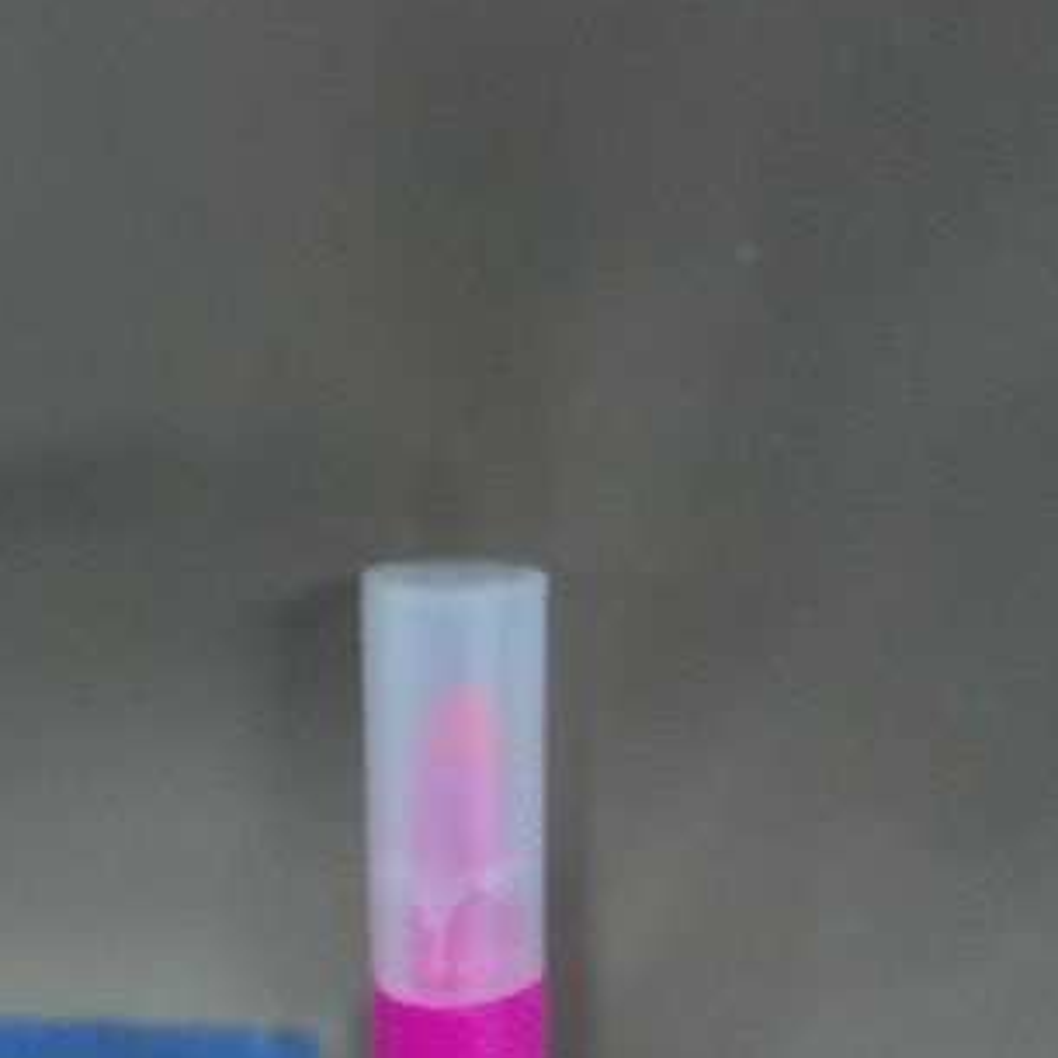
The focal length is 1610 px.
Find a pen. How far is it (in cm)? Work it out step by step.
Pixel: (452, 629)
Opposite edges: (376, 1038), (542, 1038)
Apparent size = 542 − 376 = 166 px
True size ≈ 1.4 cm
Depth = focal length × true size / apparent size = 1610 × 1.4 / 166 = 13.6 cm
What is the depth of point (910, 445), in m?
0.134
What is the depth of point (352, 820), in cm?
15.4
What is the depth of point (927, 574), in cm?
13.7
